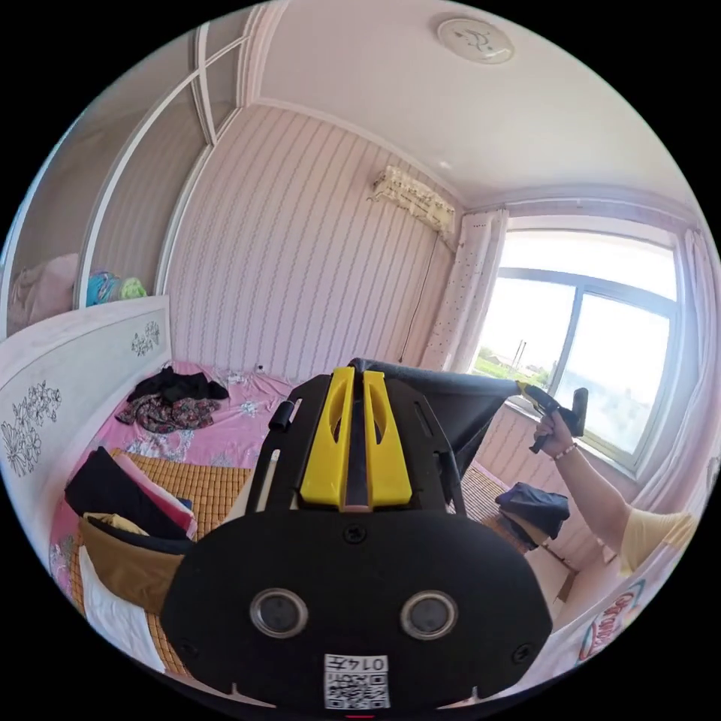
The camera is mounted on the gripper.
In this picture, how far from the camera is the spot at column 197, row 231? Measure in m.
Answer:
1.31 m.
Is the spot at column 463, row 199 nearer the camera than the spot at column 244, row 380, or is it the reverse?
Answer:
The spot at column 244, row 380.
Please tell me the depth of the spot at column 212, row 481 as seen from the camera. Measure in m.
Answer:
0.67 m.
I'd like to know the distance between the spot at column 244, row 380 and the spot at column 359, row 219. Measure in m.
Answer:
1.89 m.
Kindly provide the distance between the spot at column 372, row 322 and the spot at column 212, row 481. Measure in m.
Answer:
1.99 m.
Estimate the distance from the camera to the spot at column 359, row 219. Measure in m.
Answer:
1.84 m.
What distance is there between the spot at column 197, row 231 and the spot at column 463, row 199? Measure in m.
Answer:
3.11 m.
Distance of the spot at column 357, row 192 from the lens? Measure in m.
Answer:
1.72 m.
